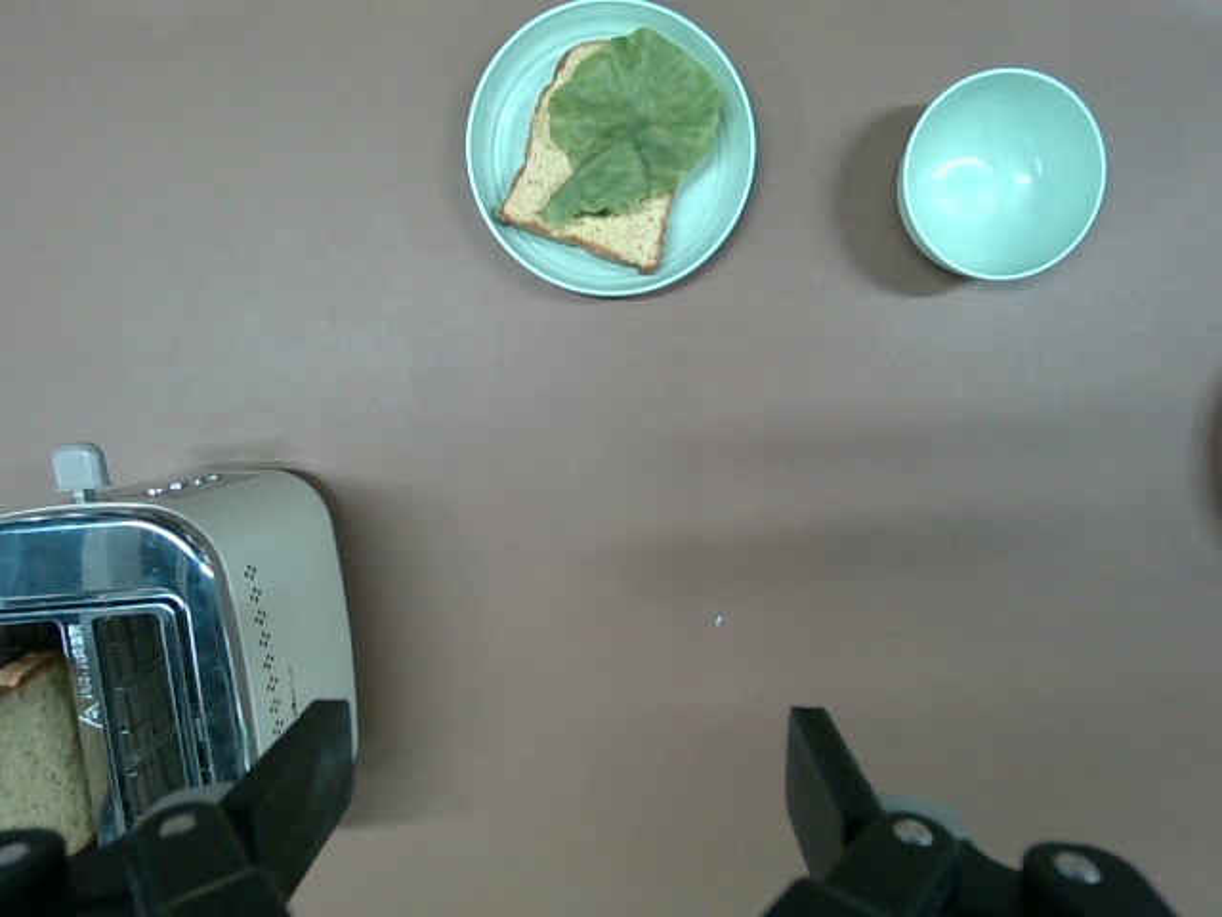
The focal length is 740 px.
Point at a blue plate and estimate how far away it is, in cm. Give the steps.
Position in the image: (711, 201)
Edge pixels: (466, 148), (755, 148)
Size in pixels = 755 − 466 = 289 px
Actual size ≈ 20.0 cm
Depth = focal length × actual size ÷ size in pixels = 740 × 20.0 ÷ 289 = 51.2 cm
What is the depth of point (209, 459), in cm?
54.7
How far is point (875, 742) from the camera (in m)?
0.58
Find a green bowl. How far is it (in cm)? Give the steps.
Position in the image: (1003, 170)
Edge pixels: (1001, 69), (1001, 279)
Size in pixels = 279 − 69 = 210 px
Actual size ≈ 13.3 cm
Depth = focal length × actual size ÷ size in pixels = 740 × 13.3 ÷ 210 = 46.9 cm
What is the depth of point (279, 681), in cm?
43.0
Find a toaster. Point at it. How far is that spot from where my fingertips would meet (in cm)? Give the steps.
Where the fingertips would meet: at (570, 746), depth ≈ 16.4 cm
Toaster: at (188, 593), depth ≈ 38.0 cm
Forward = object depth − fingertip depth = 38.0 − 16.4 = 21.6 cm
Right of the fingertips ≈ -21.2 cm
Down from the fingertips ≈ 0.3 cm
Distance = √(forward² + right² + down²) = √(21.6² + (-21.2)² + 0.3²) = 30.3 cm
